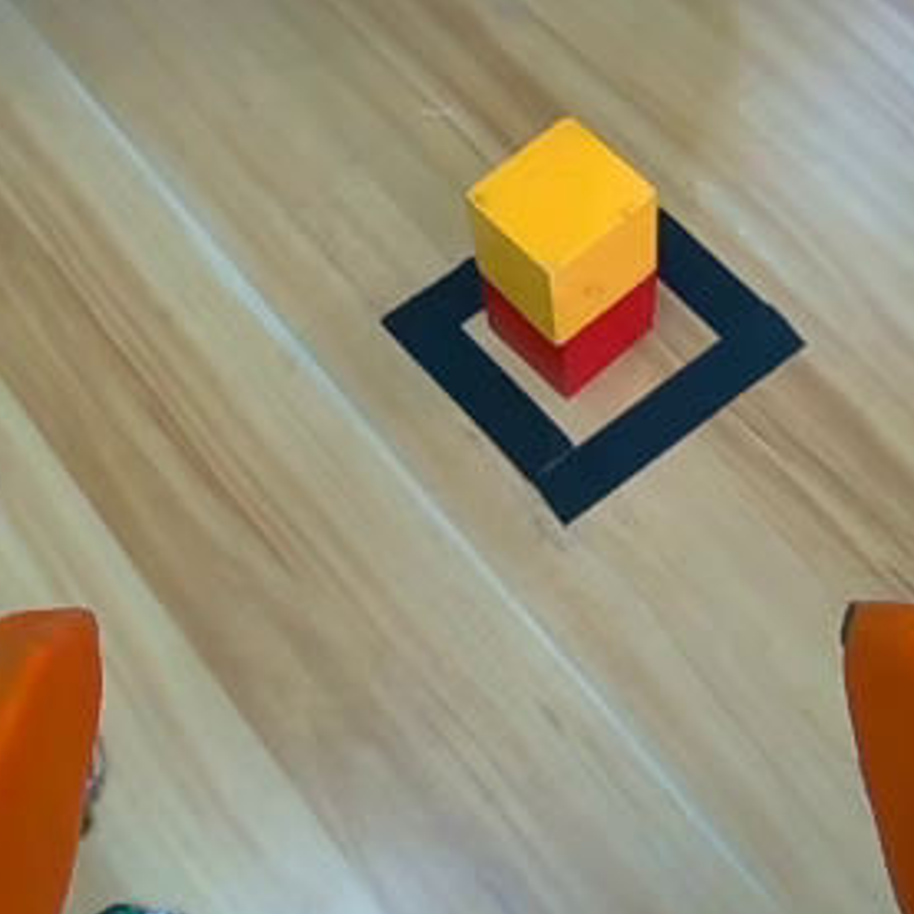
Do you know how wide the yellow cube near (565, 219) is, in centimeters? Don't use digits. Five centimetres.
